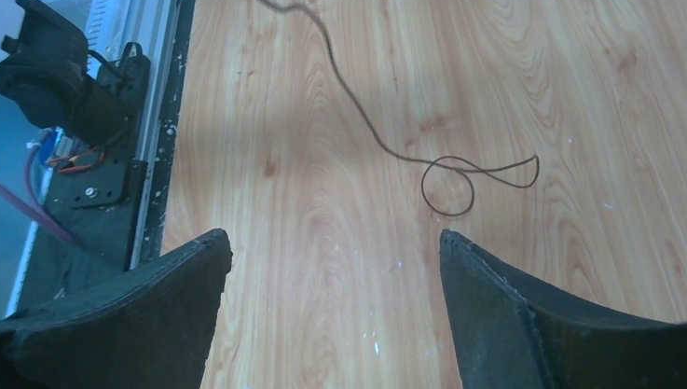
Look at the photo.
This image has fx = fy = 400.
(1) Tell which is farther away: pixel x=515, y=368 or pixel x=192, y=60.
Solution: Pixel x=192, y=60, it's more distant.
(2) Please compute the straight-line distance between pixel x=650, y=200 and pixel x=578, y=166.
Solution: Looks like 5.8 cm.
(3) Pixel x=650, y=200 is how far from the camera?
Solution: It's 31.4 cm away.
(4) Hey, which is nearer the camera, pixel x=625, y=17 or pixel x=335, y=347?
Solution: The nearer one is pixel x=335, y=347.
(5) Find the distance between pixel x=237, y=323 and the camera.
Solution: 35.5 cm.
